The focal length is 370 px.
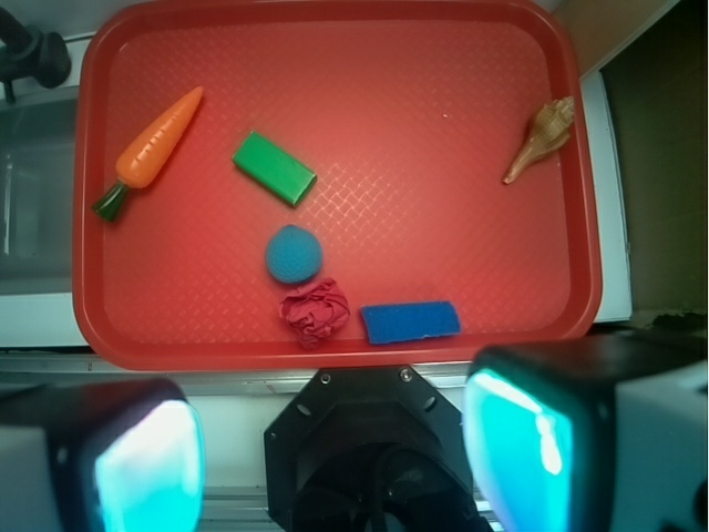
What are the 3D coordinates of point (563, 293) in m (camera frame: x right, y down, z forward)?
(0.185, 0.018, 0.292)

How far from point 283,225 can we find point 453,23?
23.5 centimetres

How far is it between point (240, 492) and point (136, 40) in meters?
0.395

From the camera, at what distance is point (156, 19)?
299mm

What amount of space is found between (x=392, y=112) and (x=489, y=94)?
8.6cm

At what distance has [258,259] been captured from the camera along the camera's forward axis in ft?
0.959

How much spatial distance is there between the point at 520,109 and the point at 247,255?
26.3 centimetres

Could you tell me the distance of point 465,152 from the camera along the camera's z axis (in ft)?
0.991

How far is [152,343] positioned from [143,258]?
6.8 centimetres

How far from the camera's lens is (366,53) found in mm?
308

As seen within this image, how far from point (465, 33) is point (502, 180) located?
5.38 inches

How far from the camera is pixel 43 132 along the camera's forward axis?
0.309 m

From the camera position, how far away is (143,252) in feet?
0.959

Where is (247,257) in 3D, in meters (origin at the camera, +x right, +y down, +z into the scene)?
(-0.071, -0.011, 0.293)

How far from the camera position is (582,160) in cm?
28.3

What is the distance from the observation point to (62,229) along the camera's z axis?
0.996ft

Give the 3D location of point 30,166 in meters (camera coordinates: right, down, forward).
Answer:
(-0.277, -0.095, 0.307)

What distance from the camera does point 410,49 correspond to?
30.9 centimetres
